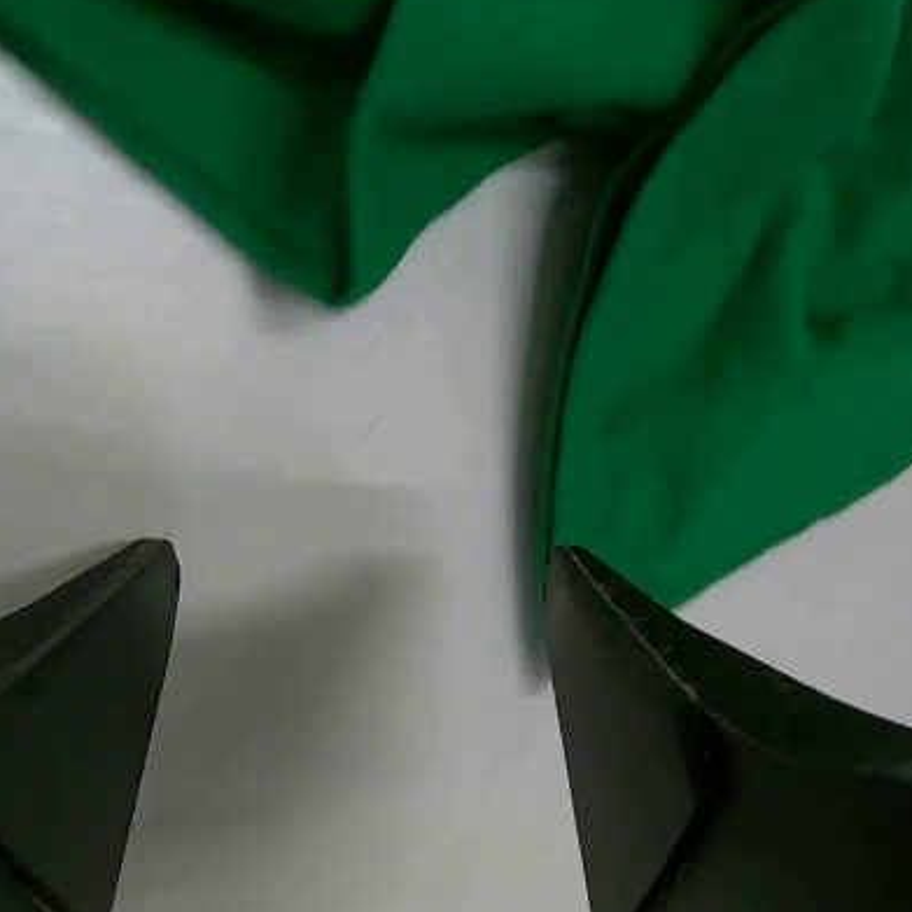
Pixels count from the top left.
What is the current distance between the fingertips and the green cloth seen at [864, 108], in millimetres? Format: JSON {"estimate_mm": 145}
